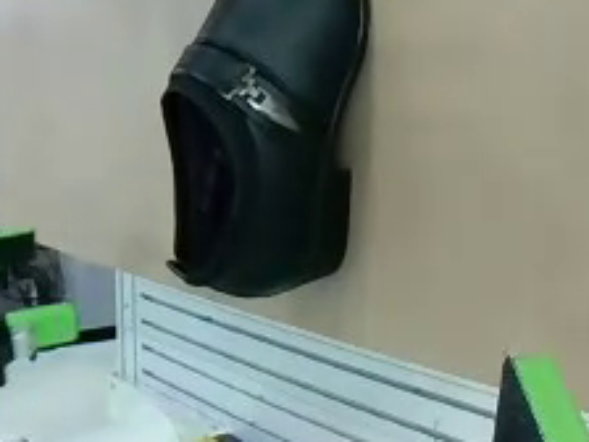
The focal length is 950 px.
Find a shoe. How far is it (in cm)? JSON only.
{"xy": [256, 101], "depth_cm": 52.2}
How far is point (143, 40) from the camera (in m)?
0.769
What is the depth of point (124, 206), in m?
0.808
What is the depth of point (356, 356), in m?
0.772
